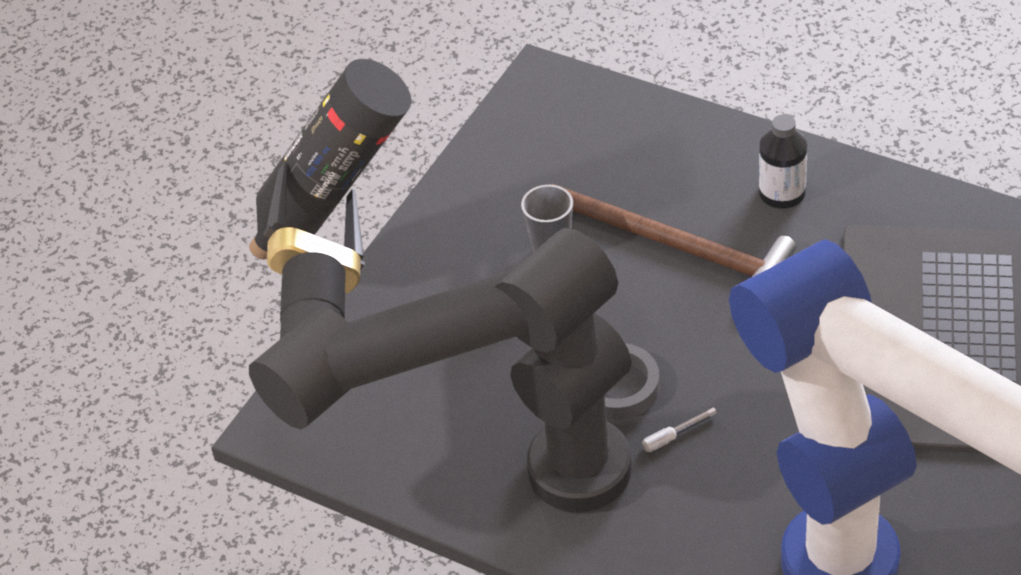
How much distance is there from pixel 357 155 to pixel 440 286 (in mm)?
317

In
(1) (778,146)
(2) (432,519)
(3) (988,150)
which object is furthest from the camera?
(3) (988,150)

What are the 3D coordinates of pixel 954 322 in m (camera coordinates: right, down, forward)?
(0.550, 0.044, 2.724)

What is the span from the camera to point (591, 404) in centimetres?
247.0

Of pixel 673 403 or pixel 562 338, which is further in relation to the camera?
pixel 673 403

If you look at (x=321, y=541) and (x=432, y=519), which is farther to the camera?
(x=321, y=541)

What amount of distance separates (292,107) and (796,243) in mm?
1522

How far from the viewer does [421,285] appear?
9.354ft

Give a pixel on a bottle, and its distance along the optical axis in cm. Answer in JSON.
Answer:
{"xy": [782, 164], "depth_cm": 283.2}

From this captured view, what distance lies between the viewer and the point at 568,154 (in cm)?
299.1

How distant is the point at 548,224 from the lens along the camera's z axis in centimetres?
278.3

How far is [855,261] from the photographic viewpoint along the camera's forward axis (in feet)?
9.204

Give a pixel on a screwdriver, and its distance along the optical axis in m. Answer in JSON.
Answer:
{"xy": [672, 433], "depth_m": 2.640}

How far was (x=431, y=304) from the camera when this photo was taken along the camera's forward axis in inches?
94.32

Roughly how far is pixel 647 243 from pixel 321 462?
0.530 meters

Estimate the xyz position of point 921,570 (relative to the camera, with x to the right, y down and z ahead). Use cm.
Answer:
(46.8, 32.2, 250.0)

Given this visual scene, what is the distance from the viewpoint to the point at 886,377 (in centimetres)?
222.5

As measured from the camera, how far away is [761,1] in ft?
13.858

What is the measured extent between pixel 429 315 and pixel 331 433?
14.53 inches
